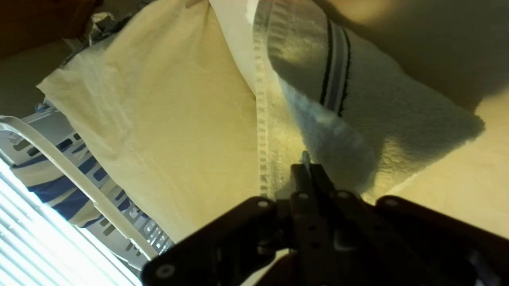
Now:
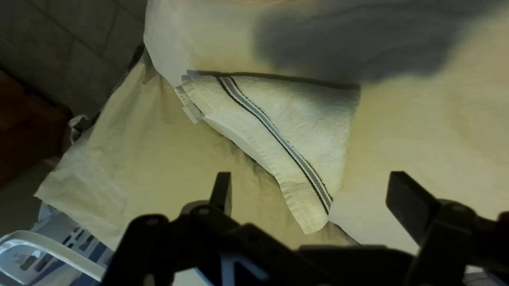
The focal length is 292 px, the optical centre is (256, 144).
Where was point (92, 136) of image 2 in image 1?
[111, 47]
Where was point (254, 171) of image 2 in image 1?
hidden
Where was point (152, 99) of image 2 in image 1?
[190, 30]
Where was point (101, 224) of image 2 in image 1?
[99, 143]
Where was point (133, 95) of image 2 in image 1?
[169, 17]
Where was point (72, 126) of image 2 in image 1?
[95, 22]
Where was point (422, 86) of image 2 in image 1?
out of view
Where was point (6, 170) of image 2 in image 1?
[23, 37]
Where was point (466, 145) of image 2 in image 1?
out of view
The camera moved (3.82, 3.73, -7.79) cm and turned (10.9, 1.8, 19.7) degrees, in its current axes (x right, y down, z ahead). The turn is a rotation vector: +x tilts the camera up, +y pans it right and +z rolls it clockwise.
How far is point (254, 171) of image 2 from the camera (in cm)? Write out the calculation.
Match in image 1: hidden, so can't triangulate
Depth ≈ 51.6 cm
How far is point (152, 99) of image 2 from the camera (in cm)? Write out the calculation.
Match in image 1: (190, 30)
Lens distortion: small
With the camera's turn undone = (190, 30) rotated by (-10.9, -1.8, -19.7) degrees = (159, 117)
Shift in y = 117 - 99 = 18 px
Pixels from centre = 117 - 144 = -27 px
Depth = (focal length · move down - pixels from centre · move ahead) / shift = (292 · 3.73 - (-27) · (-7.79)) / 18 = (1089.16 - 210.33) / 18 = 878.83 / 18 = 48.8 cm
